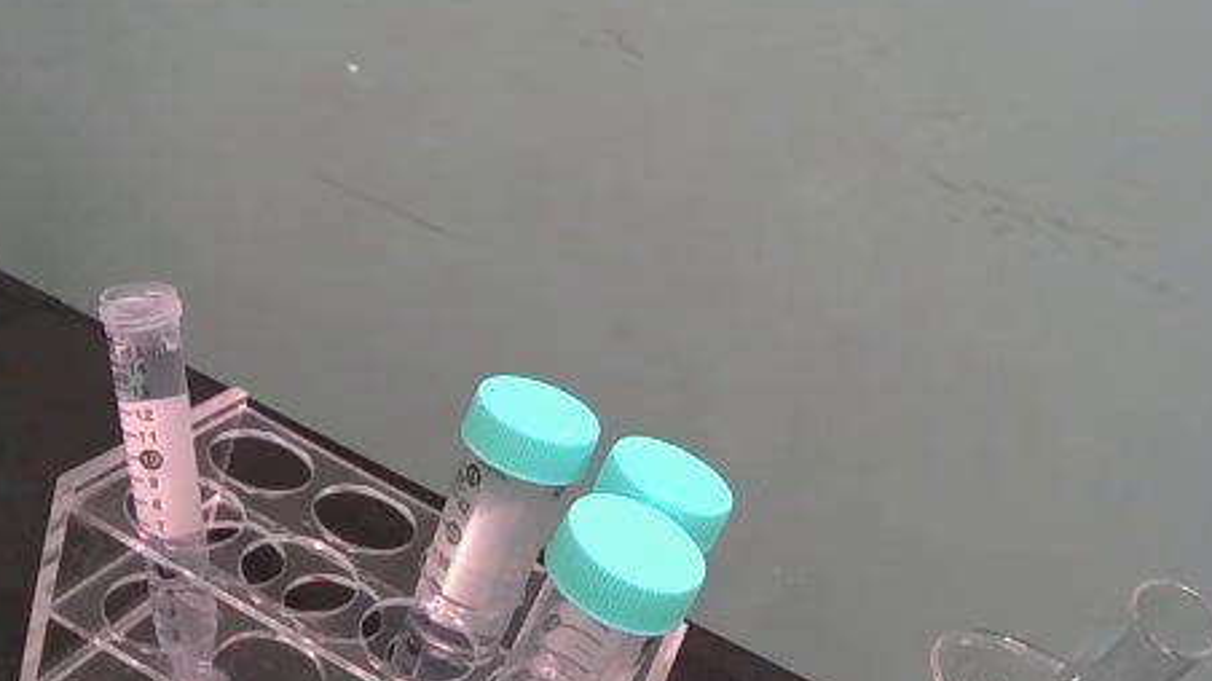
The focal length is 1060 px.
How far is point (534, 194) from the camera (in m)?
0.76
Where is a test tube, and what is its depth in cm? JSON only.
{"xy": [138, 312], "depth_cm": 24.5}
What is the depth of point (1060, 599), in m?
0.75
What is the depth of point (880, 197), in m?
0.69
